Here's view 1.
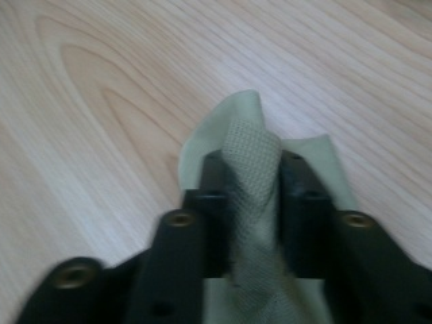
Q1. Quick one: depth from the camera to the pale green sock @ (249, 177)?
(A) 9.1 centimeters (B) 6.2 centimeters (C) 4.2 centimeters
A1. A

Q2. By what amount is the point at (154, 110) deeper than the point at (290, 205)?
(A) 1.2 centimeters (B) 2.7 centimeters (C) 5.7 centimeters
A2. C

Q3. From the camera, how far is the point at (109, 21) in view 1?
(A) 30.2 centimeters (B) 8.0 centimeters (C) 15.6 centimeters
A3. C

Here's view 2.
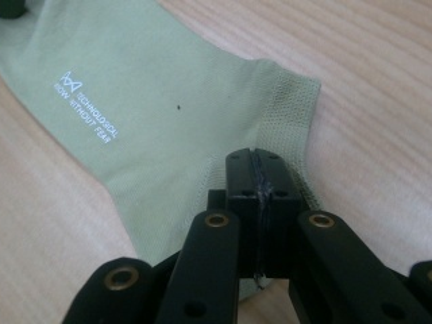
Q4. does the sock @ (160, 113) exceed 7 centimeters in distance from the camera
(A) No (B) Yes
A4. B

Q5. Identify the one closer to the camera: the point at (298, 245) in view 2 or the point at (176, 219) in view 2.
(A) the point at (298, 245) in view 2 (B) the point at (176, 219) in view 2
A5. A

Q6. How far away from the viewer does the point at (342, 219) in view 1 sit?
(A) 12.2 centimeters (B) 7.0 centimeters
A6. B

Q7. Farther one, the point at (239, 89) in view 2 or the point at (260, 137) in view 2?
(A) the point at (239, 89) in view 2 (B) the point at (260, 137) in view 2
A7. A

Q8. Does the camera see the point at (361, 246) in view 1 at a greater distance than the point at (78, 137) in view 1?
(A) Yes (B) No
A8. B

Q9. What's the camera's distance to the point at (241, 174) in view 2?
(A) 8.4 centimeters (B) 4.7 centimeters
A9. A

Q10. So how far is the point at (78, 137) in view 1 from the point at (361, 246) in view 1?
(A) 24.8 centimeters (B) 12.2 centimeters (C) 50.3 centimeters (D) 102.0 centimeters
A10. B

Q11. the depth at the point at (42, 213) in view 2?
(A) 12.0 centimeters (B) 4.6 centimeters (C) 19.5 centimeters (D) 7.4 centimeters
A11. A

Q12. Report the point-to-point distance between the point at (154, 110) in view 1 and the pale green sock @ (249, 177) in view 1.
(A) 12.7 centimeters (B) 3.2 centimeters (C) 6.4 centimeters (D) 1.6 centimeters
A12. C

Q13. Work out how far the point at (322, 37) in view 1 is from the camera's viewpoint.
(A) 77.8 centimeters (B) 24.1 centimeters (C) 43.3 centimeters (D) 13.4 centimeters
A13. D

